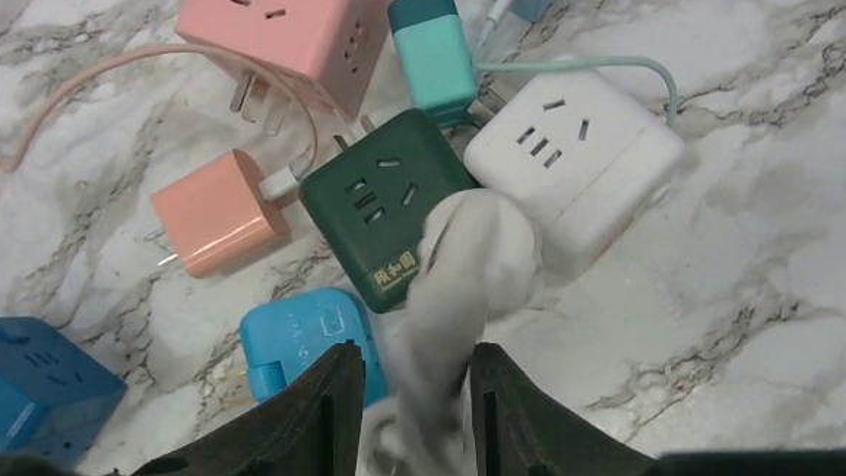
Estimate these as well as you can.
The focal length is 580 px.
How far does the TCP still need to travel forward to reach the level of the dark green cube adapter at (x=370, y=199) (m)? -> 0.073 meters
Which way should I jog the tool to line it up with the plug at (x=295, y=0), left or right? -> left
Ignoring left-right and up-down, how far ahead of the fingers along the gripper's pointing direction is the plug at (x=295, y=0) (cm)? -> 12.8 centimeters
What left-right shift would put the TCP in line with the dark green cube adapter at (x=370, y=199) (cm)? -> 1.8 centimeters to the left
